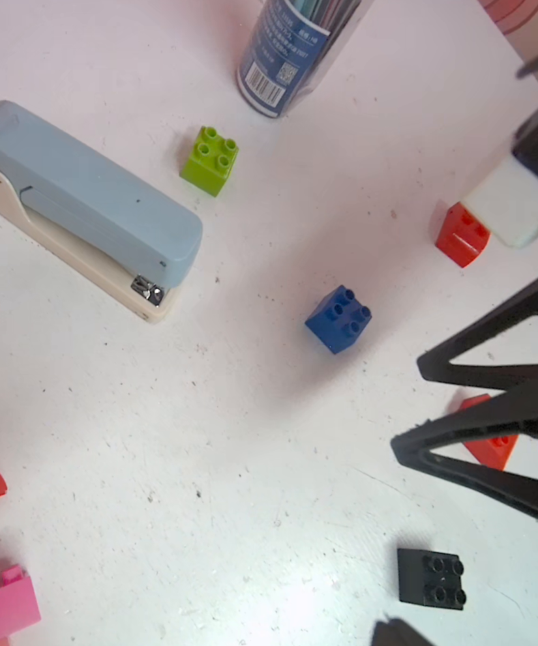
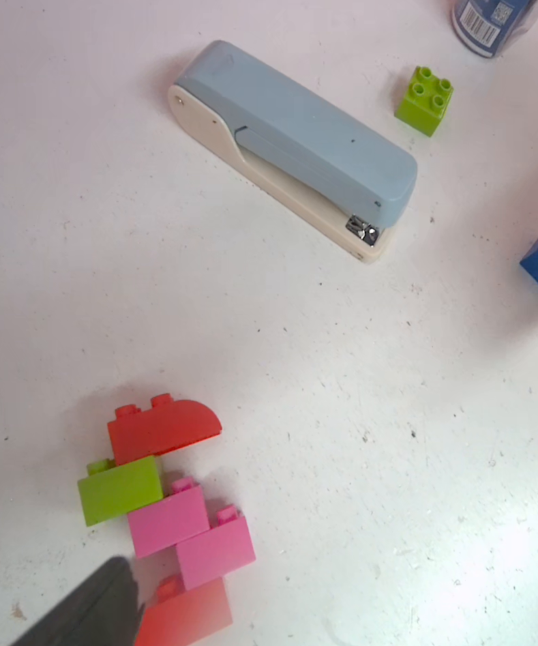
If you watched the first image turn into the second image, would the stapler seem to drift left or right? Right
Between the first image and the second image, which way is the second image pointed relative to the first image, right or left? Left
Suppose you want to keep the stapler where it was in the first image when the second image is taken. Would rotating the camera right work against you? No
